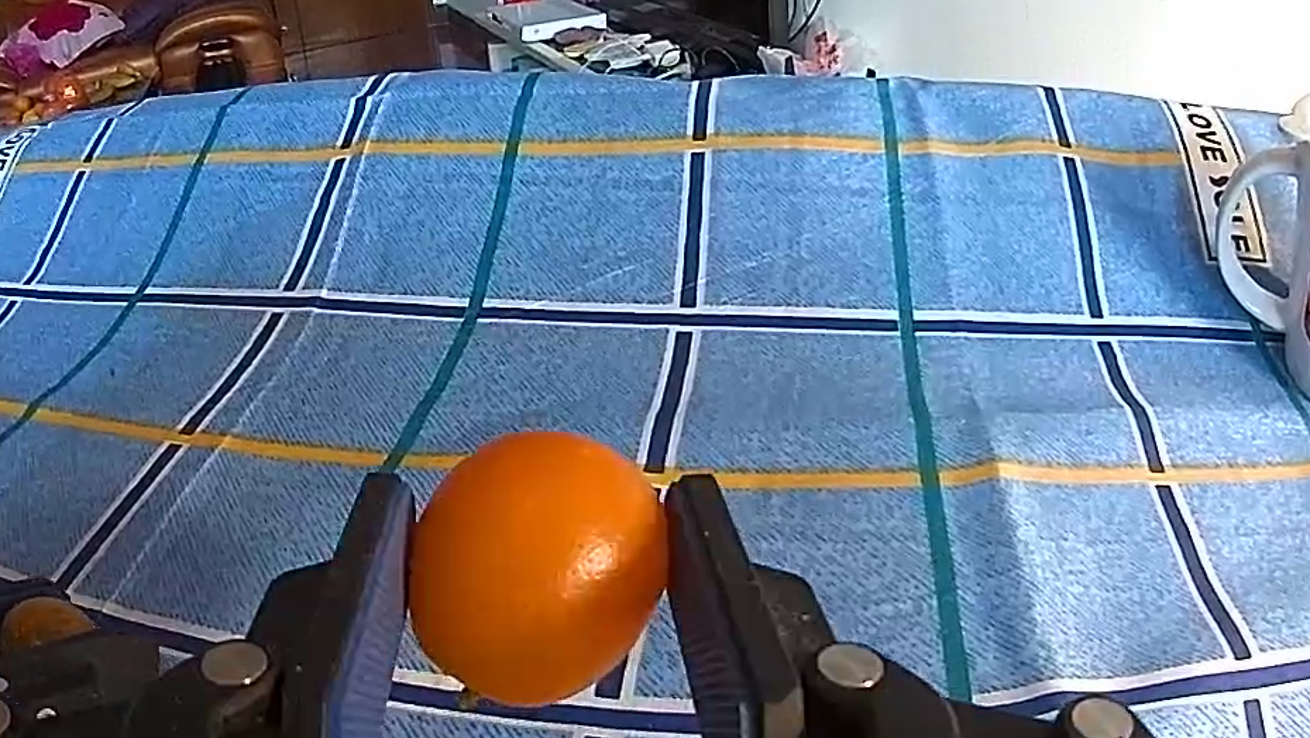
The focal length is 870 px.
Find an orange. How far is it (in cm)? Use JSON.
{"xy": [540, 560], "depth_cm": 10.5}
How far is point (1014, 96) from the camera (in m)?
0.322
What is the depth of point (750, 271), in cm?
30.7
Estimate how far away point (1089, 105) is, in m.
0.311
